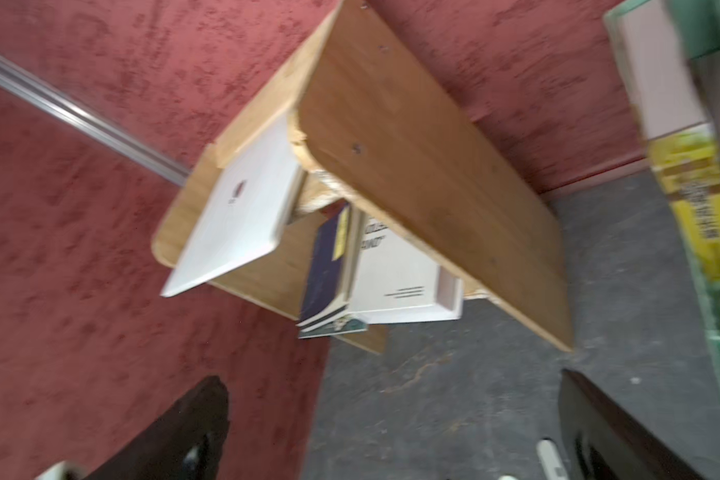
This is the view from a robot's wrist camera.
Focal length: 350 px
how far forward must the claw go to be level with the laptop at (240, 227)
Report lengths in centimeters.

About 24.7 centimeters along the axis.

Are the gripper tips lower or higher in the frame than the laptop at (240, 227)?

In the frame, the gripper tips appear lower than the laptop at (240, 227).

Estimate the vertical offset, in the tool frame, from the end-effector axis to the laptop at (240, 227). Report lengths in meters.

The gripper should go 0.099 meters down.

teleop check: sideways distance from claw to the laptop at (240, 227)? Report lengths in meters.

Just about 0.156 meters to the left.

